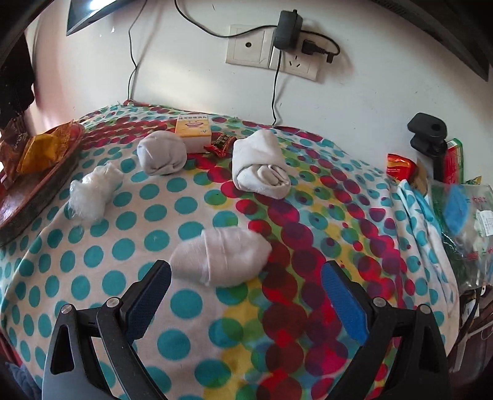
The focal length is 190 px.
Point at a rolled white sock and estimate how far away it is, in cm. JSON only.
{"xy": [218, 255], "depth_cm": 12.0}
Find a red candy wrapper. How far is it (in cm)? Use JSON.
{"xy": [223, 142], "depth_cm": 24.8}
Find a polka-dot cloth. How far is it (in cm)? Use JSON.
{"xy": [93, 277], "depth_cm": 11.8}
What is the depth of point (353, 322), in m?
0.062
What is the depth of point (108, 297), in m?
0.111
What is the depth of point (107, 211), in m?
0.167
